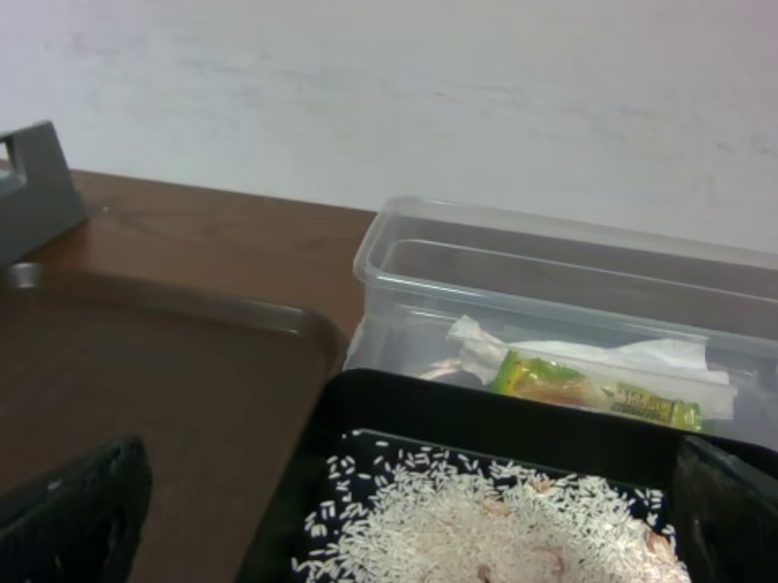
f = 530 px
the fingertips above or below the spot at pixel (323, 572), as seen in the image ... Above
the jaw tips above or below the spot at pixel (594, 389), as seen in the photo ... Below
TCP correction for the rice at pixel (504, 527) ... Right by 0.05m, down by 0.16m
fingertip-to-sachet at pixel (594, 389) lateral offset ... Right by 0.12m
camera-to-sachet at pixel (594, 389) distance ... 0.34m
